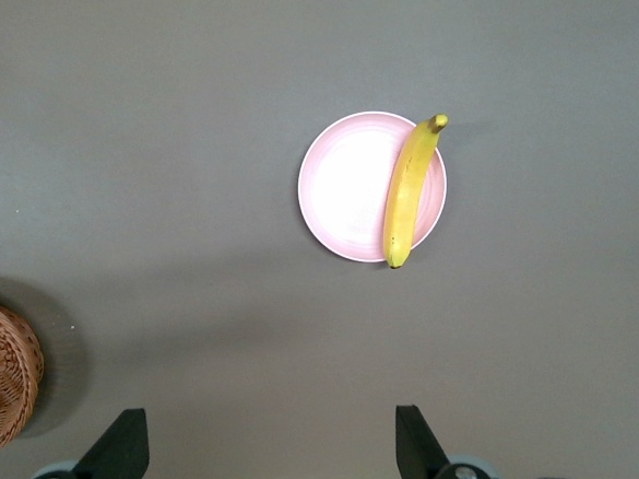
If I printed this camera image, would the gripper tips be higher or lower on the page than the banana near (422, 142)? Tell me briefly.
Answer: In the camera image, the gripper tips appear lower than the banana near (422, 142).
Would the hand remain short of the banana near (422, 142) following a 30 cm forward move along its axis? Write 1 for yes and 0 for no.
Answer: 1
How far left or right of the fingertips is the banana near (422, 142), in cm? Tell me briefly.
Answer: The left/right gap between the gripper fingers and the banana near (422, 142) measures 16.3 cm right.
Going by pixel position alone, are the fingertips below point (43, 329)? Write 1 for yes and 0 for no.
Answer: 1.
